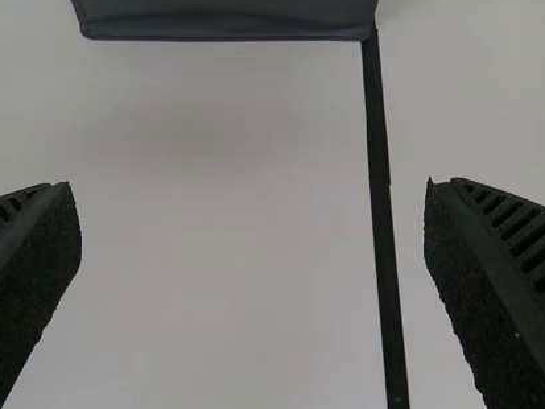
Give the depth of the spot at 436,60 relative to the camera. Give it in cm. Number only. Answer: 51.7
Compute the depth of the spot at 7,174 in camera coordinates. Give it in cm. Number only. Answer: 46.4
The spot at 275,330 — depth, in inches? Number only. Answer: 16.6
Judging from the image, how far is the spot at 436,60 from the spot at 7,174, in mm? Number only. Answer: 425
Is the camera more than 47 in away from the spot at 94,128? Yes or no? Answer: No
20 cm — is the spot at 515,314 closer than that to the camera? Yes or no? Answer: Yes
